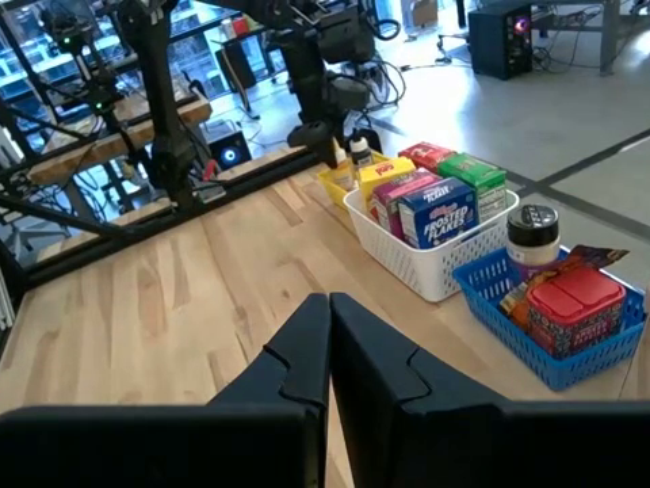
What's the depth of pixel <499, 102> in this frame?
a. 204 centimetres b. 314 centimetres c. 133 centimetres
b
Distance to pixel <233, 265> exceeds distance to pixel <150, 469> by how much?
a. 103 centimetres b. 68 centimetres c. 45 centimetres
b
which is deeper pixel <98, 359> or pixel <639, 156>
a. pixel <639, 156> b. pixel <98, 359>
a
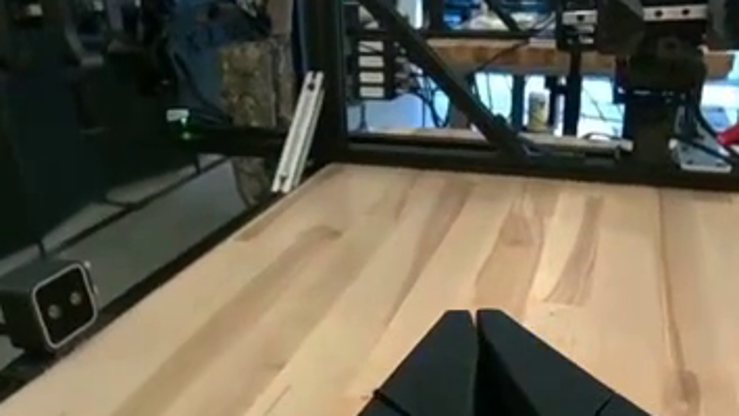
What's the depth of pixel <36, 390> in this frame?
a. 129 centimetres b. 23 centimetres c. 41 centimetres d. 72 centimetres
c
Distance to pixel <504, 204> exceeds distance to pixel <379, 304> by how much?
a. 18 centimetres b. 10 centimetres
a
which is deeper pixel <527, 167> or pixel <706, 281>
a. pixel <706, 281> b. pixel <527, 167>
b
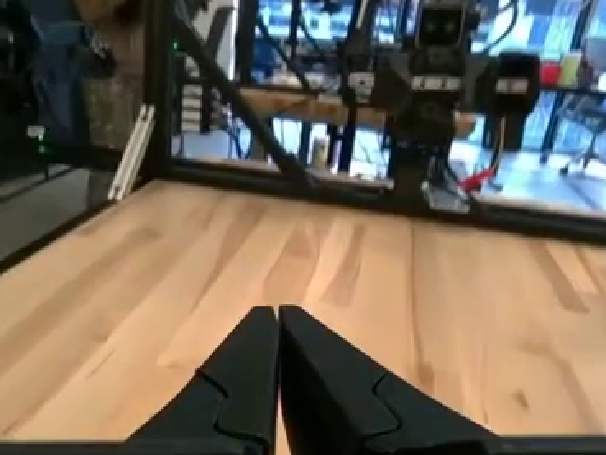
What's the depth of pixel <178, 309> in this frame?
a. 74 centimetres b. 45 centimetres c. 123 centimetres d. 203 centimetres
b
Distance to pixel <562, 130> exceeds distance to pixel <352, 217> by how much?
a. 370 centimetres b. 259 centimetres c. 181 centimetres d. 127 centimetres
a
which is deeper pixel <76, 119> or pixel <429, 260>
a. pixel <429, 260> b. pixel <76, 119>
b
